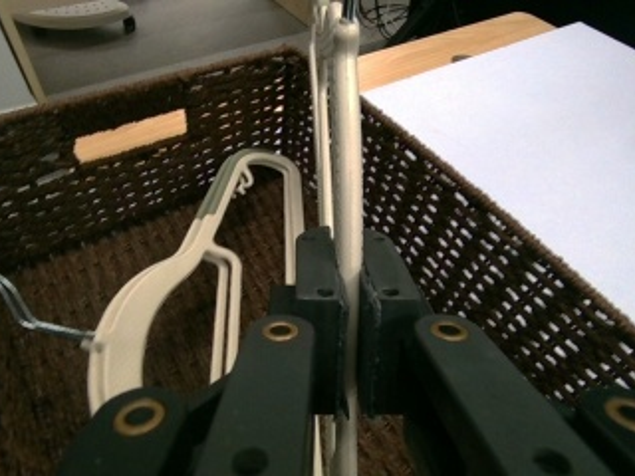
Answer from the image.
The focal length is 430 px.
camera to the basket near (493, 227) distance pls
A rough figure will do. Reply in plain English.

Relative to the camera, the basket near (493, 227) sits at a depth of 0.24 m.

